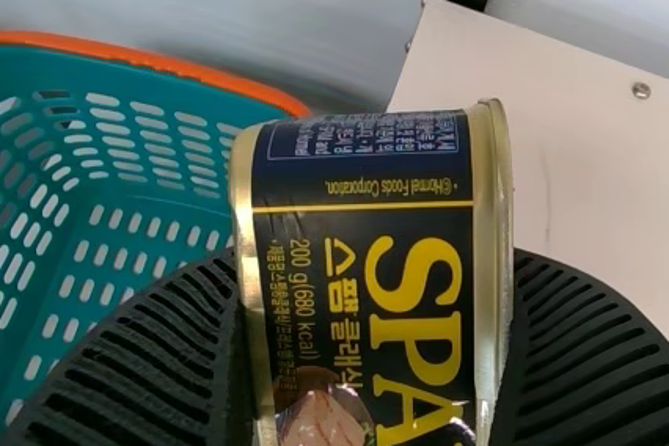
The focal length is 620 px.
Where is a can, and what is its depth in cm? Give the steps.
Pixel: (372, 219)
Endpoints: (250, 344), (508, 319)
Size in the image = √((508 - 250)² + (344 - 319)²) = 259 px
Actual size ≈ 4.7 cm
Distance from the camera = focal length × actual size / size in the image = 620 × 4.7 / 259 = 11.3 cm
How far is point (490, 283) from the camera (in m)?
0.108
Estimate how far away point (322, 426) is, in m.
0.114
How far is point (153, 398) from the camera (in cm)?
8.8
